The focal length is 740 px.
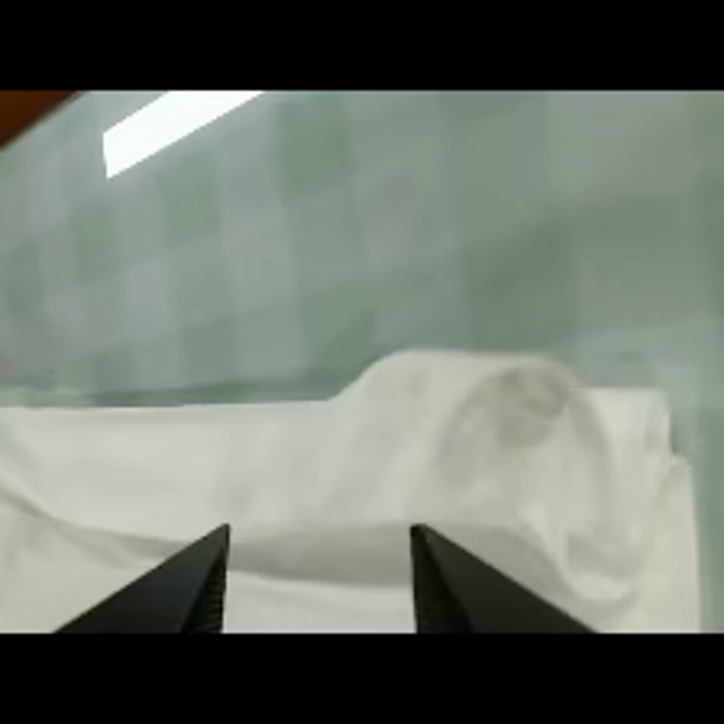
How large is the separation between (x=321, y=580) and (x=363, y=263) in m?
0.131

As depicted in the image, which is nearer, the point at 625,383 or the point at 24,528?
the point at 625,383

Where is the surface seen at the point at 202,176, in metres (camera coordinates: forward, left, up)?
(0.343, 0.052, 0.105)

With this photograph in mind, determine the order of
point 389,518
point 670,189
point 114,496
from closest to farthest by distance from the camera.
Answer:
point 670,189 < point 389,518 < point 114,496

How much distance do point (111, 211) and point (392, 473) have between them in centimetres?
21.2

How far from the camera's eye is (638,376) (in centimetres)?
22.8

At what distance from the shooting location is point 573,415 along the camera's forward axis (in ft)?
0.792

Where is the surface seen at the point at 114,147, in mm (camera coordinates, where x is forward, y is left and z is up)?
(383, 103, 132)

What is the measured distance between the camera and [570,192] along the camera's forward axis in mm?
236

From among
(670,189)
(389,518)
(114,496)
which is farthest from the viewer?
(114,496)

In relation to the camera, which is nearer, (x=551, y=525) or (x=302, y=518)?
(x=551, y=525)

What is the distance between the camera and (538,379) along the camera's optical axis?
0.248 m

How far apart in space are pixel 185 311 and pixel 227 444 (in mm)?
68

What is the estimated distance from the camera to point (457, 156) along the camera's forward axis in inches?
10.26

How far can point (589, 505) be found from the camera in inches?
9.43

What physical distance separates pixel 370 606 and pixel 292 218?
0.532 feet

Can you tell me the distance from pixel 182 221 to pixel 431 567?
0.237 metres

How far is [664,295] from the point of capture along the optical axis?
0.724 feet

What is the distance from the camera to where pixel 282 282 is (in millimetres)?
315

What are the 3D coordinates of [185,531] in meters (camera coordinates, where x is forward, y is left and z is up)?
(0.360, 0.062, -0.062)

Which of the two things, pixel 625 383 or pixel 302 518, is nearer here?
pixel 625 383

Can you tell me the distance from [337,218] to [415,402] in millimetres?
81

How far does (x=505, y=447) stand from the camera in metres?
0.257
